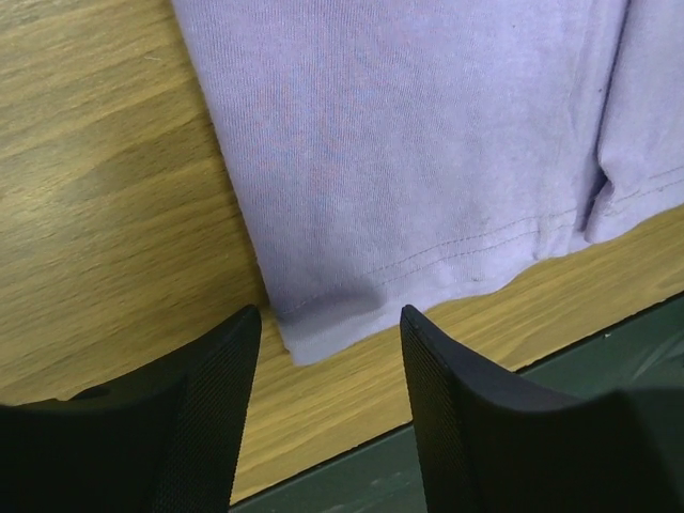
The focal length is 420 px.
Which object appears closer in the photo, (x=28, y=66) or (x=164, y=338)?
(x=28, y=66)

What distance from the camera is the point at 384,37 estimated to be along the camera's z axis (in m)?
0.110

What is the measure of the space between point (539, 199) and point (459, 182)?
0.124 ft

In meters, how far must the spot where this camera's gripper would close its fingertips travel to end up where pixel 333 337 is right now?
0.019

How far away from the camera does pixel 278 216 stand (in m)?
0.129

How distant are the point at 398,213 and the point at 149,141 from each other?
7.9 centimetres

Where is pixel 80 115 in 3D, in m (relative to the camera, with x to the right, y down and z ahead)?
(-0.063, -0.035, 0.099)

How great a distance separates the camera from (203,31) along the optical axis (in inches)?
3.77

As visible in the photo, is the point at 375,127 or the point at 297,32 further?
the point at 375,127

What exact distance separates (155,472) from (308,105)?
0.092 metres

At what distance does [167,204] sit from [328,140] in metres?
0.049

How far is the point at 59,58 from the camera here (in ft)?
0.300

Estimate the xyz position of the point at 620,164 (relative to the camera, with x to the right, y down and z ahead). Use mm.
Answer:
(107, -38, 161)

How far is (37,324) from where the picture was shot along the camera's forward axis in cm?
12.5

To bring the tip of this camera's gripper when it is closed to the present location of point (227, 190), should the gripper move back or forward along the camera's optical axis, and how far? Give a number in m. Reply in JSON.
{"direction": "back", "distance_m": 0.027}

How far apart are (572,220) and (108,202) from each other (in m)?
0.166

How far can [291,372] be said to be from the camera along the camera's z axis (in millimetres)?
176

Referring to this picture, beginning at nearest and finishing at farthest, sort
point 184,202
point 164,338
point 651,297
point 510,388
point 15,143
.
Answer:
point 510,388 < point 15,143 < point 184,202 < point 164,338 < point 651,297

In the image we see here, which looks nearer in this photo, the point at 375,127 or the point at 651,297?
the point at 375,127

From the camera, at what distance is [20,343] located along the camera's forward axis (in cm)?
12.6

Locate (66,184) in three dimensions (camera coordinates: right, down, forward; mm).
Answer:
(-71, -20, 106)

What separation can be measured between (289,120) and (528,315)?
0.163 meters

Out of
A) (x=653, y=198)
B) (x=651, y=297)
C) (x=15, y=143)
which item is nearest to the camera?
(x=15, y=143)

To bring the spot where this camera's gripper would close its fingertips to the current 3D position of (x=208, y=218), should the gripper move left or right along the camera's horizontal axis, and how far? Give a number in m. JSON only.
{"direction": "left", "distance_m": 0.034}

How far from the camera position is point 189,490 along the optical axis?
8.3cm

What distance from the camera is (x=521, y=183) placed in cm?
15.2

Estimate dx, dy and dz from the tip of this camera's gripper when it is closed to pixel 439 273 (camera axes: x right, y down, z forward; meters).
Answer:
(0.043, -0.014, 0.014)
